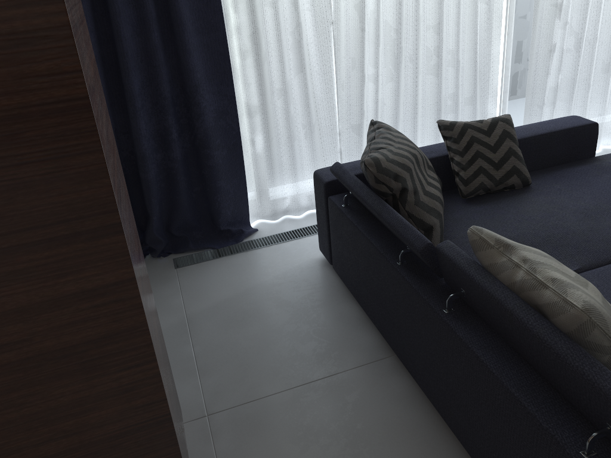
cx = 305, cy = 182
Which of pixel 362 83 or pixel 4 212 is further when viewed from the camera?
pixel 362 83

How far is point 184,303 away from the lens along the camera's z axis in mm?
2533

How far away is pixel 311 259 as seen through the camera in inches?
110

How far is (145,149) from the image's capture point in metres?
2.68

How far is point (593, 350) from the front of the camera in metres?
1.29

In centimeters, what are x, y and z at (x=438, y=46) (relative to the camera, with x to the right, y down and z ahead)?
(78, -80, 311)

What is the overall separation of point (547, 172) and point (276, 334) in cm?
167

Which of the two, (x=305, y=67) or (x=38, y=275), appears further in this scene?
(x=305, y=67)

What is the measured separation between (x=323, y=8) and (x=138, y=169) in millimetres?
1301

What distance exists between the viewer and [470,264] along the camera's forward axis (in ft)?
5.18

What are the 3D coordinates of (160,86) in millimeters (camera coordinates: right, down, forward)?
(-721, -475, 2628)

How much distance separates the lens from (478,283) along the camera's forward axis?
4.95ft

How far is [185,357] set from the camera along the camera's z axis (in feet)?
7.19

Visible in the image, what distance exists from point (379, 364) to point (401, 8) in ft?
6.28

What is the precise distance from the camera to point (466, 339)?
152 cm

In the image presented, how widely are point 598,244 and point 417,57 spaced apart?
1489mm

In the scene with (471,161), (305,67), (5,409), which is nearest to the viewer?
(5,409)

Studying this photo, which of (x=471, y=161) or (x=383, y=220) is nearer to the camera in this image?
(x=383, y=220)

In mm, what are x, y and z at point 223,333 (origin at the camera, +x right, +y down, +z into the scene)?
(-360, 665, 2311)

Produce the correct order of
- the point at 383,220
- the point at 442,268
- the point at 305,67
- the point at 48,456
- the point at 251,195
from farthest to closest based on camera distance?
the point at 251,195
the point at 305,67
the point at 383,220
the point at 442,268
the point at 48,456

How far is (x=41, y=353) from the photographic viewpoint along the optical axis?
1.18 metres

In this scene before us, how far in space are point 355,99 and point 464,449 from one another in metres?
1.95

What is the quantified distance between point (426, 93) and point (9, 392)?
107 inches
